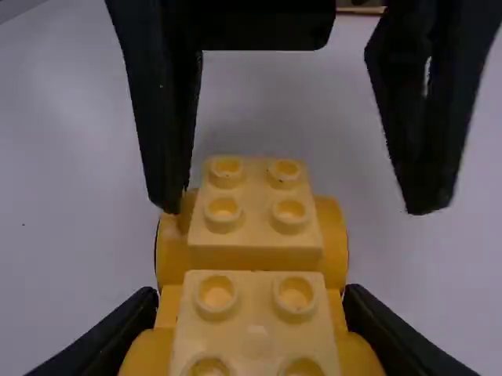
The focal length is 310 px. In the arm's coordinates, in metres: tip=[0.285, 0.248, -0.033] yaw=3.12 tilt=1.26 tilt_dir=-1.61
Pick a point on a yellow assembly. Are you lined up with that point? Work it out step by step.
Yellow assembly: at (256, 251)
Spot straight below the gripper: (254, 304)
Offset right in the image ≈ -0.001 m
Offset up in the image ≈ 0.000 m
Image right, in the arm's axes = (cos(yaw), sin(yaw)) = (cos(3.12), sin(3.12)) = (-1.000, 0.022)
Image up, in the arm's axes = (-sin(yaw), cos(yaw)) = (-0.022, -1.000)
Move = offset right · image right + offset up · image up = -0.001 · (-1.000, 0.022) + 0.000 · (-0.022, -1.000) = (0.001, 0.000) m
New position = tip + move = (0.285, 0.248) + (0.001, 0.000) = (0.286, 0.248) m
Distance to move = √(0.001² + 0.000²) = 0.001 m
Lined up (within 0.02 m)? 0.001 < 0.02, so yes
